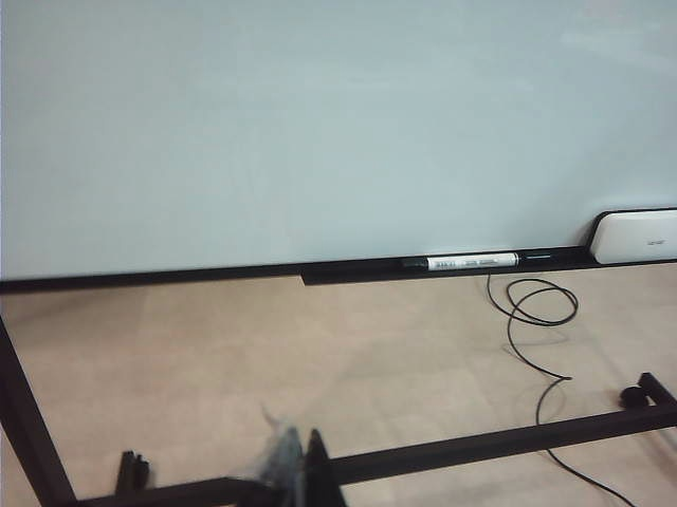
pixel (414,337) depth ... 56.9 inches.
pixel (421,236) z-depth ... 20.6 inches.
camera range to pixel (380,268) ... 20.5 inches.
more distant of pixel (190,372) / pixel (609,82) ... Pixel (190,372).
line length pixel (414,337) to pixel (264,222) ... 41.2 inches.
pixel (380,268) / pixel (421,236) distance ... 2.3 inches.
pixel (264,222) depth ... 18.8 inches.
